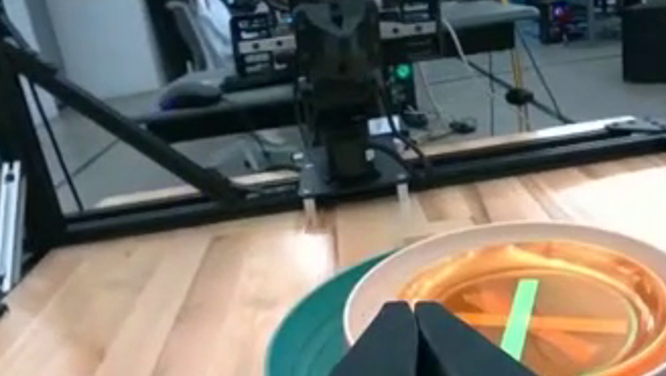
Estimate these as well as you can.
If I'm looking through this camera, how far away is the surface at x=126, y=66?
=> About 503.0 cm
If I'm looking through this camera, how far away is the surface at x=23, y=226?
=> About 72.8 cm
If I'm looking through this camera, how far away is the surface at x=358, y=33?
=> About 55.5 cm
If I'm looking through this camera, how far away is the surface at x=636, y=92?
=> About 430.5 cm
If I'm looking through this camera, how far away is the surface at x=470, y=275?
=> About 43.1 cm
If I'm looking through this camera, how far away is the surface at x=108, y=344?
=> About 52.9 cm
